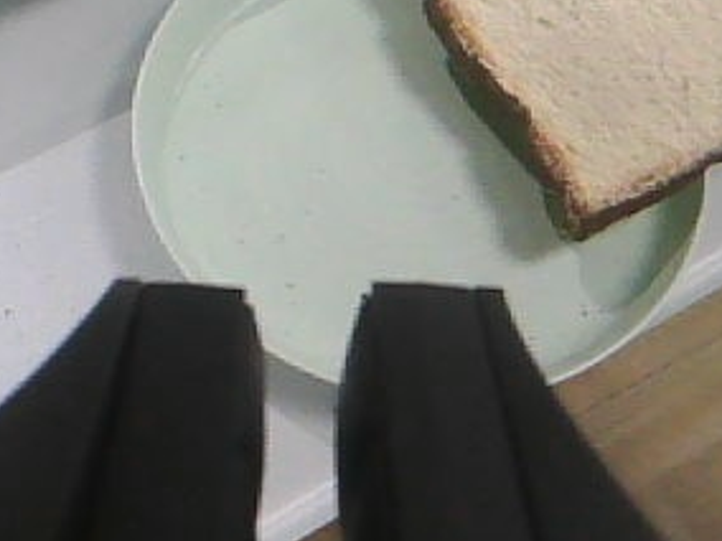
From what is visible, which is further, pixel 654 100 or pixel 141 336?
pixel 654 100

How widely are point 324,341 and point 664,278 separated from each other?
0.106 m

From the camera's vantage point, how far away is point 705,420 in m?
1.253

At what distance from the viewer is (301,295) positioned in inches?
15.33

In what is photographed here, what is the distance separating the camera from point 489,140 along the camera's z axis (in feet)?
1.378

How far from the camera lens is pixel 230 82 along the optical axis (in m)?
0.418

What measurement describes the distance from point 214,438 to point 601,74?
32.3 cm

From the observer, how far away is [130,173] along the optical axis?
40.7 centimetres

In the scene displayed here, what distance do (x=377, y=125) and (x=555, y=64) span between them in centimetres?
6.3

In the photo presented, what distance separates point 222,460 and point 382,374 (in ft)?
0.054

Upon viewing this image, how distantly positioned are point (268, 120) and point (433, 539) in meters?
0.339

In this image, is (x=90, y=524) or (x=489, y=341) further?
(x=489, y=341)

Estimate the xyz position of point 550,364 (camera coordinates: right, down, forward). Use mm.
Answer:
(57, 28, 388)

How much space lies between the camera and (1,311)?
38.5 cm

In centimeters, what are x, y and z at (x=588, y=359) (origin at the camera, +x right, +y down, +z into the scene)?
(6.6, 2.5, 37.7)

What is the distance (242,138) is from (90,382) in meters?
0.319

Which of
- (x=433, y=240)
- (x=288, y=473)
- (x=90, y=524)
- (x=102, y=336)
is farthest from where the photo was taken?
(x=433, y=240)

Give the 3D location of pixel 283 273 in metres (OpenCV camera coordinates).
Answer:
(-0.024, 0.001, 0.392)

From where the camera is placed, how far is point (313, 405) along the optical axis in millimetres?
383

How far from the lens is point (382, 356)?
0.342ft

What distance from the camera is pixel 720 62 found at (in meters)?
0.400

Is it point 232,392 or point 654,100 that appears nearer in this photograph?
point 232,392

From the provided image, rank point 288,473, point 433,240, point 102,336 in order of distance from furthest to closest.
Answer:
point 433,240, point 288,473, point 102,336
